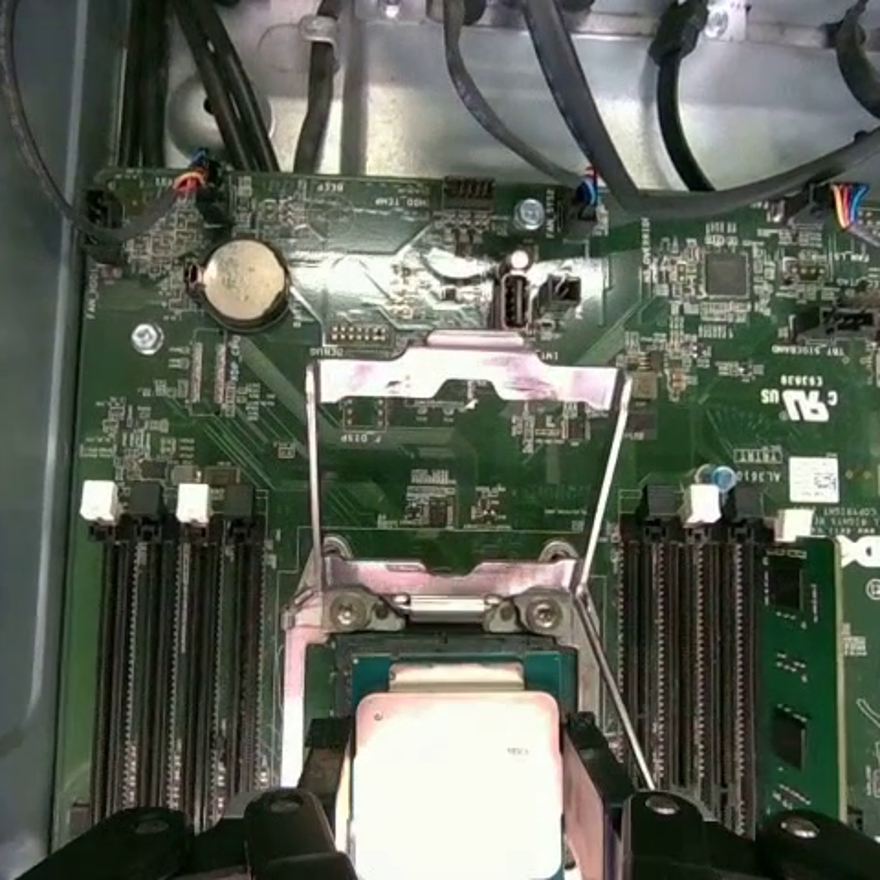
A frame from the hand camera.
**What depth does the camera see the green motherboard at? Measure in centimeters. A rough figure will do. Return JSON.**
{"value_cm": 16}

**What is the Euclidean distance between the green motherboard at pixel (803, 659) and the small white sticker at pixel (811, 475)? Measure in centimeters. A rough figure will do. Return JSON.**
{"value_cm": 5}

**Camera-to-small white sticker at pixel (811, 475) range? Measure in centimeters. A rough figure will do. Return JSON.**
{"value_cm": 18}

